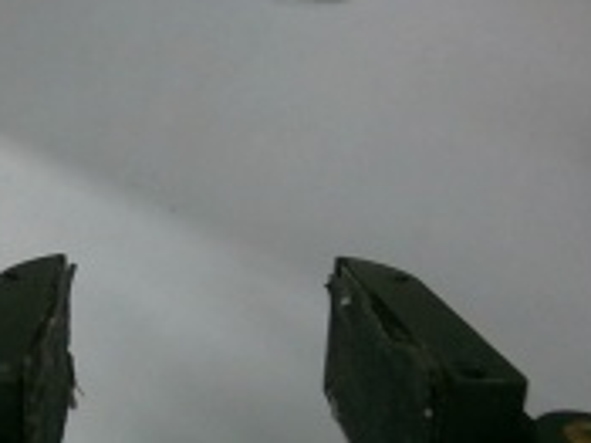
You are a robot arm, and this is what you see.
Operator: Tell me the distance between the camera and pixel x=35, y=292. Answer in centimetres. Answer in a sentence.
Robot: From the lens, pixel x=35, y=292 is about 8.3 cm away.
Operator: Estimate depth: pixel x=11, y=353. Answer in centimetres. Answer in a sentence.
Robot: Pixel x=11, y=353 sits 6.9 cm from the camera.
Operator: How far would I have to move to get from pixel x=423, y=150 to pixel x=410, y=383 in a straight line? Answer in centimetres. Answer in a sentence.
Robot: From pixel x=423, y=150 to pixel x=410, y=383 it is 10.6 cm.
